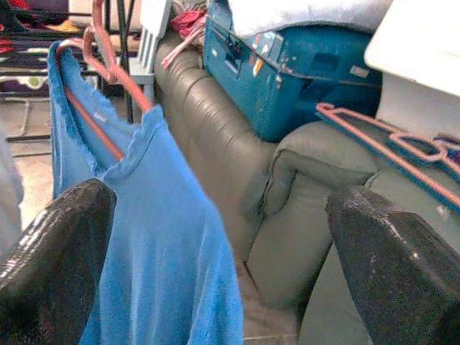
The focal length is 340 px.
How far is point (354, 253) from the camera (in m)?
0.09
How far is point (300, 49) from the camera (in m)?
0.71
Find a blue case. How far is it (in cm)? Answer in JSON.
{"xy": [275, 73], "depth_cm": 77.0}
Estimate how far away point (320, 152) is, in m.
0.65
